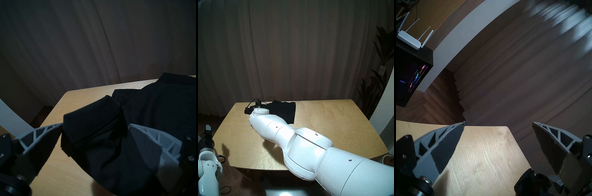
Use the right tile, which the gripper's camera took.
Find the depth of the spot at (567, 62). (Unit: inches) 39.0
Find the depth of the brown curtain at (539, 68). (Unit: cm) 114.2
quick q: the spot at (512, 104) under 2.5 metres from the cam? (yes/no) Yes
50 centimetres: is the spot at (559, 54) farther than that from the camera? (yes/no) Yes
